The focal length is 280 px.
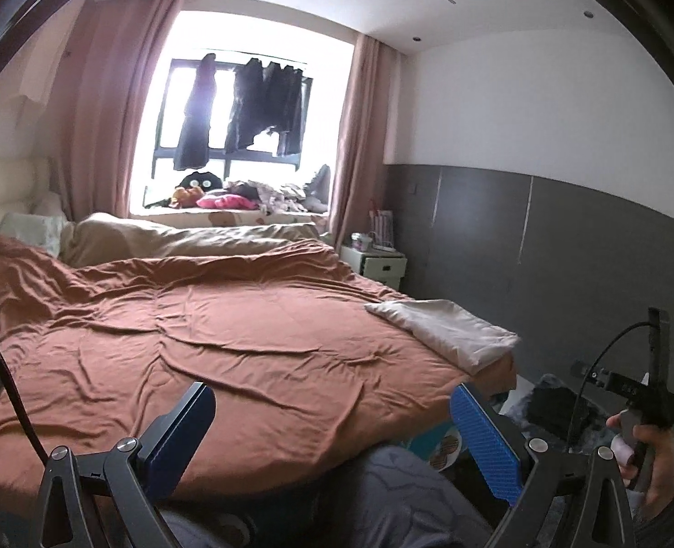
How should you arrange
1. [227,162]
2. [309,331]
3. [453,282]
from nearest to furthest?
[309,331]
[453,282]
[227,162]

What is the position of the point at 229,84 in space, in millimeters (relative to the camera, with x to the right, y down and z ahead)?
(-963, -1781, 2020)

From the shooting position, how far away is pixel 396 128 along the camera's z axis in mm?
2217

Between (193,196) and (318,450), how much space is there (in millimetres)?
2149

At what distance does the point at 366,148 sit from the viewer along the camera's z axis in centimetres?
208.8

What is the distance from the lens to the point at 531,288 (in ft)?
4.39

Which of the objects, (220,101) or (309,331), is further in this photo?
(220,101)

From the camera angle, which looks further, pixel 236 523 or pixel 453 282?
pixel 453 282

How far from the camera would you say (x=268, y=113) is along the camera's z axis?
2.05 metres

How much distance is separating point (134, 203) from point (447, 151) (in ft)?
7.60

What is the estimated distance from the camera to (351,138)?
6.591 feet

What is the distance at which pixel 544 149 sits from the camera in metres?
1.19

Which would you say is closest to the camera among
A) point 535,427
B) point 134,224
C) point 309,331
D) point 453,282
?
point 309,331

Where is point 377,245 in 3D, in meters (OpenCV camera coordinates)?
(0.314, -0.221, 2.155)

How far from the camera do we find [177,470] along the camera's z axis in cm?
6.8

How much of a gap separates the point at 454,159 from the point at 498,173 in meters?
0.38

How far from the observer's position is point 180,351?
54.4cm

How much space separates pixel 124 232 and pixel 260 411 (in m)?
1.17

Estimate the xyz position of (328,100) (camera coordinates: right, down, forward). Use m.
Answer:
(-0.074, -1.684, 2.337)

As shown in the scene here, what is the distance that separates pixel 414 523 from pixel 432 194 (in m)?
2.04

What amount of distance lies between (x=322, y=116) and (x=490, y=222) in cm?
183.1

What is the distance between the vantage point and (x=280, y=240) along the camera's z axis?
142.4 cm
